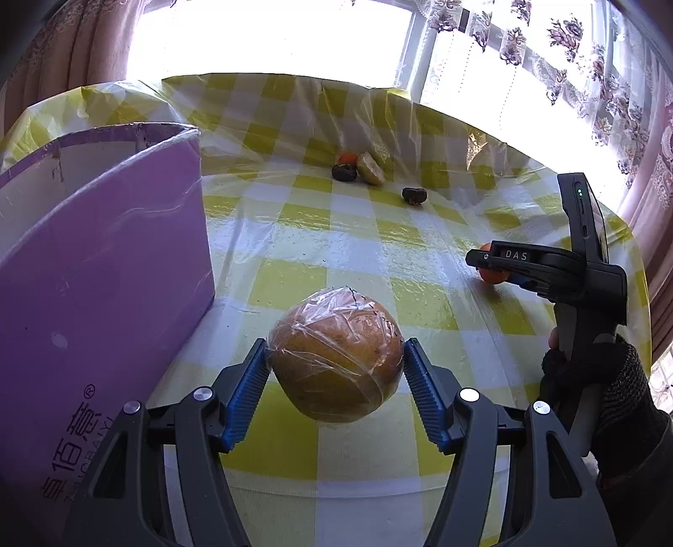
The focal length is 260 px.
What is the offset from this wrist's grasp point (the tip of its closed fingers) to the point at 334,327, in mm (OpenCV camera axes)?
(-1, -16, -31)

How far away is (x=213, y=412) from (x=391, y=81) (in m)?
0.70

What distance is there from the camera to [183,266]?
121mm

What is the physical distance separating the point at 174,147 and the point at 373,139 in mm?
427

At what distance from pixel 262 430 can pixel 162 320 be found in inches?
3.07

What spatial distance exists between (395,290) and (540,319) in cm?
19.8

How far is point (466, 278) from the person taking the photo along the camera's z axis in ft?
0.87

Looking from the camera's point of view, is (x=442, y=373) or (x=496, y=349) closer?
(x=442, y=373)

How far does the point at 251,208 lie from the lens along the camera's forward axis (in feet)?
0.93

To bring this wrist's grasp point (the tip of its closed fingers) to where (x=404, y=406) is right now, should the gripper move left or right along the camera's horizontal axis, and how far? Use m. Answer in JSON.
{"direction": "right", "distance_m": 0.041}

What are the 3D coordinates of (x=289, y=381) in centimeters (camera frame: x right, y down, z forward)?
(-1.9, 4.0, 9.5)

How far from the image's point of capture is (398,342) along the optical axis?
109 millimetres

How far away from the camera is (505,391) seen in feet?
0.53

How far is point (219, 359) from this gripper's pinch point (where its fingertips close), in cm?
7.5

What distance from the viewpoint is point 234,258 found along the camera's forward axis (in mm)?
213

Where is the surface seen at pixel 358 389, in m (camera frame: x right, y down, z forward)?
(0.007, 0.041, 0.091)

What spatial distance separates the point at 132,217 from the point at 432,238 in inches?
12.51

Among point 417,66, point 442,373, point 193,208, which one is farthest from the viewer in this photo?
point 417,66

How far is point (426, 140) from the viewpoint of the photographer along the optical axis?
44.0cm

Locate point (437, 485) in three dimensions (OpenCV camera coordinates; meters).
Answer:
(0.057, 0.118, 0.105)

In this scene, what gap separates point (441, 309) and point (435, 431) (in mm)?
167

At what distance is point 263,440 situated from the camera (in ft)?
0.37

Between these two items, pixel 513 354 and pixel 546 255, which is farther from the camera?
pixel 513 354

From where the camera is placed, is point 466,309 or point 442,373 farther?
point 466,309

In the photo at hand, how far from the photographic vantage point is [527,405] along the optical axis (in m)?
0.15

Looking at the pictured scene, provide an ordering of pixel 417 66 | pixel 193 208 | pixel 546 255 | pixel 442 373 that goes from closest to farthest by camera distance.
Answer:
pixel 442 373, pixel 193 208, pixel 546 255, pixel 417 66

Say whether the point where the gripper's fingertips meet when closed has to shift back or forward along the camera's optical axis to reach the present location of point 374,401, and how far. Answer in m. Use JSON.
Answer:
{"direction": "back", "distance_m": 0.035}
